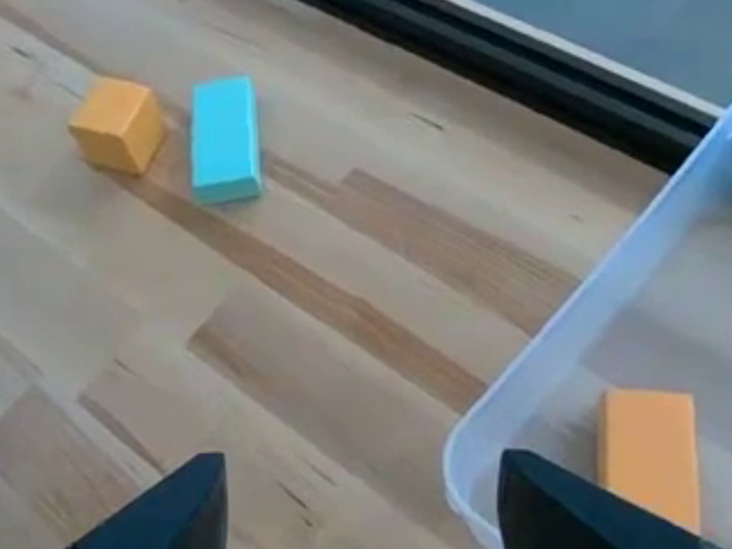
[request] Starting from the centre of the picture, which direction leads away from the pale teal block at (224, 99), right or left?
[reply] right
[request] Which half, top or bottom, does the pale teal block at (224, 99) occupy after the frame is given a three-quarter turn clockwise?
[reply] bottom
